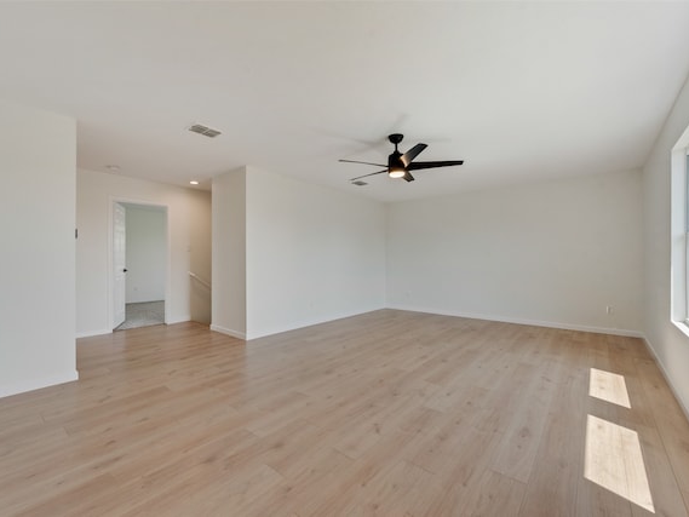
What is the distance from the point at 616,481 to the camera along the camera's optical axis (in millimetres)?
1669

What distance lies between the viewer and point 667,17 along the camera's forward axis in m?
1.75

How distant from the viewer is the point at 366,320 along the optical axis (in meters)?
6.07

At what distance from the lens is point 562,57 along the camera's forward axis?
2067mm

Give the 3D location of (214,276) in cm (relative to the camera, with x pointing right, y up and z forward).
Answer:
(-225, -31, 510)

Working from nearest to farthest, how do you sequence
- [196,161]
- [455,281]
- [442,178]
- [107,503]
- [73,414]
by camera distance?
[107,503] → [73,414] → [196,161] → [442,178] → [455,281]

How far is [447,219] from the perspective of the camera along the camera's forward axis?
6570 millimetres

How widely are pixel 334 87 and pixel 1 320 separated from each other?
3.60 m

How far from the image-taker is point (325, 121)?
3.04 m

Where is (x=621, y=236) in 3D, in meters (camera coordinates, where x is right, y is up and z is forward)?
(4.48, 0.35, 4.75)

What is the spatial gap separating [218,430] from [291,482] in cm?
81

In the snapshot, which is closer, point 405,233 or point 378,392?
point 378,392

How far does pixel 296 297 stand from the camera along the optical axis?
5.36m

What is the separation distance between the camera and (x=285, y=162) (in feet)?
14.5

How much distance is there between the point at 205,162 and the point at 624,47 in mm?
4621

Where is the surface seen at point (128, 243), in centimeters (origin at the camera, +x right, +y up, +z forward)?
(-607, 41, 828)

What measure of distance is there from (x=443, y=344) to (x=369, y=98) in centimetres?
342

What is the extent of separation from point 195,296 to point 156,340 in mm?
1639

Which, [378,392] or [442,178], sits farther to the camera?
[442,178]

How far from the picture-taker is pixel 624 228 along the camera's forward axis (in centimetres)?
473

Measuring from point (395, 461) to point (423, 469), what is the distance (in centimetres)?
17

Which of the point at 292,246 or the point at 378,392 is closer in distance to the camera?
the point at 378,392

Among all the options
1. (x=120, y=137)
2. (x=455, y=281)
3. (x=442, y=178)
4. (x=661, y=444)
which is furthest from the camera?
(x=455, y=281)
